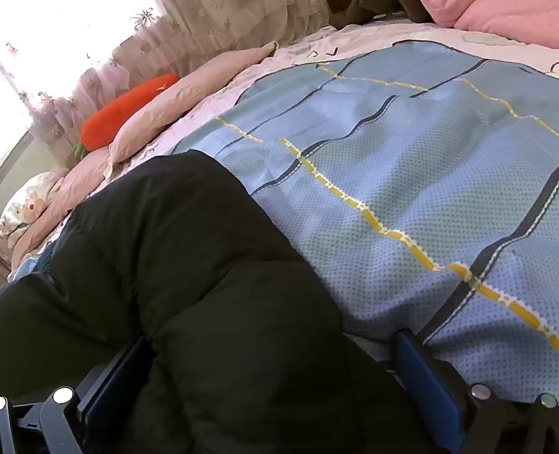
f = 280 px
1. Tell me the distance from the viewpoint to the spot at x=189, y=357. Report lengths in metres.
Roughly 0.092 meters.
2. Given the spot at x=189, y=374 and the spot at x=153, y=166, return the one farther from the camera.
The spot at x=153, y=166, I'd say.
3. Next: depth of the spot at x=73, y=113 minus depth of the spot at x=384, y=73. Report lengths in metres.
0.647 meters, approximately.
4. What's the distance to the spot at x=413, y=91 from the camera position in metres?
About 0.251 meters.
